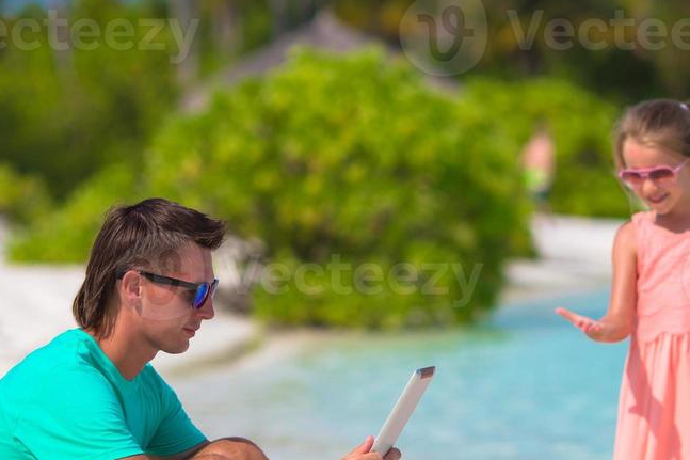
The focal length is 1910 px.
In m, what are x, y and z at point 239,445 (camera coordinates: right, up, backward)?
(-0.23, -0.48, -4.25)

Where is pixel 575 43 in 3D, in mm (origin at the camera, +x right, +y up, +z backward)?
(5277, 4287, -43699)

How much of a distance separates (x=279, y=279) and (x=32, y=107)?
13.0 m

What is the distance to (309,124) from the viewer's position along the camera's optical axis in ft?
58.6

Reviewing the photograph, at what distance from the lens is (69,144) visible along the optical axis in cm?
3069

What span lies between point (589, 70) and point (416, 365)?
2897 cm

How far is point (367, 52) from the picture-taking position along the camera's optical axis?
60.7ft

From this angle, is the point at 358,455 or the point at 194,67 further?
the point at 194,67

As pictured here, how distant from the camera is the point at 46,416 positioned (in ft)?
13.6

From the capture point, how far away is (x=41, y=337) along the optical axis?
14.5m

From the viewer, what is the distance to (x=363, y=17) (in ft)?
158

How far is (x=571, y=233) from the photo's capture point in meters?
27.8

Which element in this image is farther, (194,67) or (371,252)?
(194,67)

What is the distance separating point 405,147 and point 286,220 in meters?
1.33

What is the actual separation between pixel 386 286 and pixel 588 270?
24.7 ft

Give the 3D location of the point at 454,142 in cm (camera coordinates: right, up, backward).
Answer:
(103, 82, -1801)

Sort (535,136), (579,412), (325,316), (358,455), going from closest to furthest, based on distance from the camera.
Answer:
(358,455)
(579,412)
(325,316)
(535,136)

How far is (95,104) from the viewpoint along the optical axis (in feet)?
103

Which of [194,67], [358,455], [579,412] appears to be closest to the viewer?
[358,455]

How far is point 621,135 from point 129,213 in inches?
76.1

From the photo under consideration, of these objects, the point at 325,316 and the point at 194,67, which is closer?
the point at 325,316

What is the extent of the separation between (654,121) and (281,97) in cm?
1249

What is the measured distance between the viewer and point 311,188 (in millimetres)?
17787
